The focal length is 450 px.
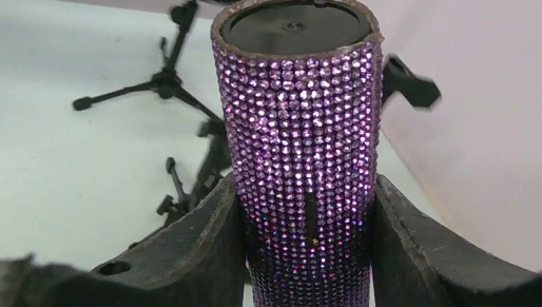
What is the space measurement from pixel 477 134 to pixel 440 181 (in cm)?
10.9

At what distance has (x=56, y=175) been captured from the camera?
0.52 meters

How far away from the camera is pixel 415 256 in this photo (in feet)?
0.26

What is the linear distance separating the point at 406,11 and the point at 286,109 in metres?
0.79

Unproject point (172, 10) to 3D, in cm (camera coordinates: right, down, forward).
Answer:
(-11.8, -17.4, 55.3)

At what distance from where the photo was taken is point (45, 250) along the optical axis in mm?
457

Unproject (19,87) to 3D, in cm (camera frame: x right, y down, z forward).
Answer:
(-30.4, -8.2, 57.4)

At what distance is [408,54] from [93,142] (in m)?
0.55

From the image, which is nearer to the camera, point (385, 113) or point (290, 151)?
point (290, 151)

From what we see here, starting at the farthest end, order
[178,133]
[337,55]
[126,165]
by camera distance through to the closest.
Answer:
[178,133], [126,165], [337,55]

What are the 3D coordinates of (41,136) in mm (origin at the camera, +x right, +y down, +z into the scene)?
(-260, -20, 540)

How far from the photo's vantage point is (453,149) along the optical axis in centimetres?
73.6

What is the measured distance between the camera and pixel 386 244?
9.9cm

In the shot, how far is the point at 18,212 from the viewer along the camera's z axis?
472mm

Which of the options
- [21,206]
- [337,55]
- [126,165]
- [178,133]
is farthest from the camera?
[178,133]

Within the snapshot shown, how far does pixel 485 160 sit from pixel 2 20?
72.8 cm

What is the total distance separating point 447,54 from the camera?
2.404 feet

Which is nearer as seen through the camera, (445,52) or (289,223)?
(289,223)

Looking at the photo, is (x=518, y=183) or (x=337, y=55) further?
(x=518, y=183)

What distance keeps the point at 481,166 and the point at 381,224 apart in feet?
2.19

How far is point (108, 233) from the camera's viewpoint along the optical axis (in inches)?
19.45

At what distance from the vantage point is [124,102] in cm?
62.5

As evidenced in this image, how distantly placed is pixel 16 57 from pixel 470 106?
2.154ft
